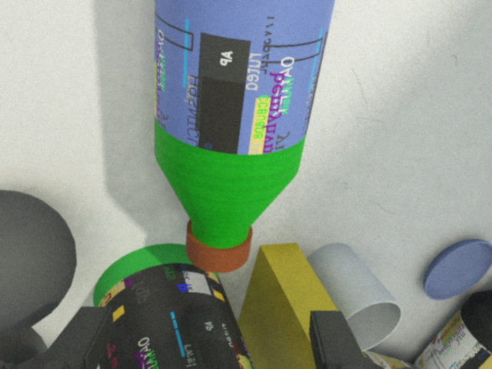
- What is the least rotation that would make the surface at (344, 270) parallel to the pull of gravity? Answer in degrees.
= 4
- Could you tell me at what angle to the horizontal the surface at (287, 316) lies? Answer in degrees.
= 90
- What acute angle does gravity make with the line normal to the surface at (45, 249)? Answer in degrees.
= 63
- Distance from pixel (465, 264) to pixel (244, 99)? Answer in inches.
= 11
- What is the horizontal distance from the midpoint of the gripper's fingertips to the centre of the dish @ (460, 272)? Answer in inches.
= 10
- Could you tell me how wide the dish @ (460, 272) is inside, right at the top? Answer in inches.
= 2
